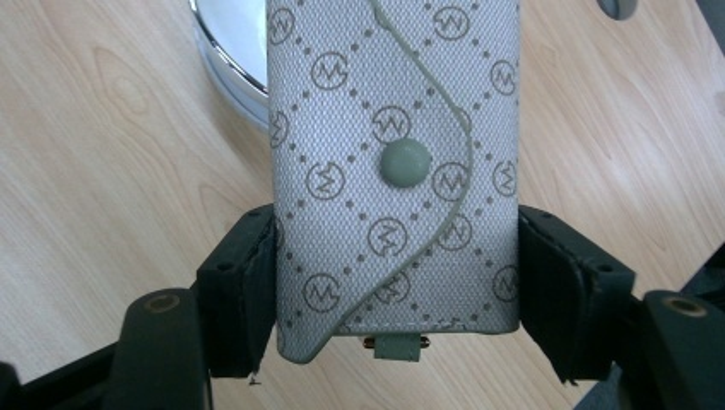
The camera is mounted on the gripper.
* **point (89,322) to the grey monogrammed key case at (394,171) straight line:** 21.4 cm
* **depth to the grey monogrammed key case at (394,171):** 8.0 cm
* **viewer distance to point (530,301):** 8.4 cm
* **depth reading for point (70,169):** 20.8 cm
